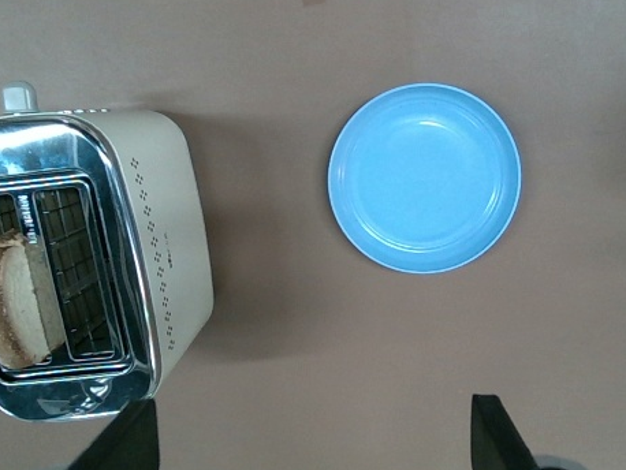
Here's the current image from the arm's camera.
Would rotating the camera to the right push the blue plate seen at [424, 166] further from the centre of view?
no

If the image is split into two equal columns numbered 0 and 1 from the right, which holds the blue plate seen at [424, 166], column 1 or column 0?
column 0

